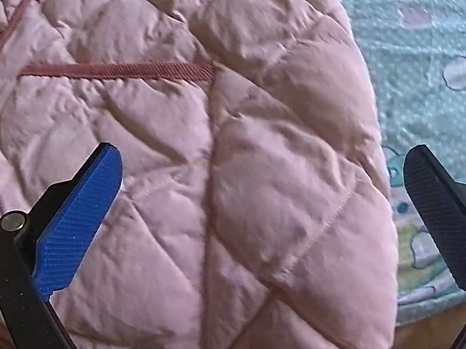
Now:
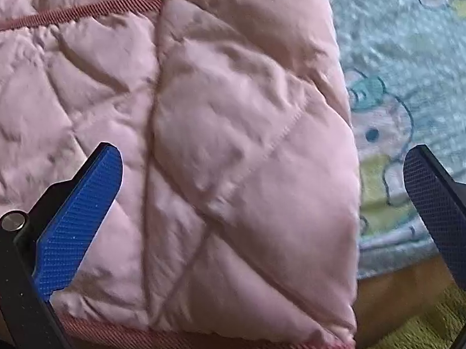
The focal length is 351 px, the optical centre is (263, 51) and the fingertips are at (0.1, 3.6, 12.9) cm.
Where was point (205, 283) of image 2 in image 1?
[269, 341]
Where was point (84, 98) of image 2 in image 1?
[138, 164]
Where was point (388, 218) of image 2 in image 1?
[413, 279]
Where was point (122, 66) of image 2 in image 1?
[179, 136]
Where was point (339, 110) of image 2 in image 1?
[382, 190]
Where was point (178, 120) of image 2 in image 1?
[242, 196]
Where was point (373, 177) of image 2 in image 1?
[402, 245]
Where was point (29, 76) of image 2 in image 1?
[73, 132]
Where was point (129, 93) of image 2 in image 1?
[187, 164]
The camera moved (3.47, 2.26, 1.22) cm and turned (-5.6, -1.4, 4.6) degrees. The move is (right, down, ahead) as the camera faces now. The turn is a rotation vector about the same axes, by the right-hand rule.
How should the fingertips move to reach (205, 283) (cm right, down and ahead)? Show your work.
Same point in image 1: (269, 341)
Lens distortion: too large to triangulate
Depth: about 10.6 cm
Right of the camera: about -2.1 cm
Down from the camera: about 8.5 cm
From the fingertips = (right, down, depth) - fingertips = (-2.1, 8.5, 10.6) - (0.1, 3.6, 12.9) = (-2.2, 4.9, -2.3) cm
If I closed now, would that point be between the fingertips? no
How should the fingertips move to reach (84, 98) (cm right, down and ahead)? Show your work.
Same point in image 1: (138, 164)
Lens distortion: too large to triangulate
Depth: about 15.8 cm
Right of the camera: about -9.0 cm
Down from the camera: about 2.4 cm
From the fingertips = (right, down, depth) - fingertips = (-9.0, 2.4, 15.8) - (0.1, 3.6, 12.9) = (-9.1, -1.2, 2.9) cm
If I closed now, would that point be between the fingertips? no
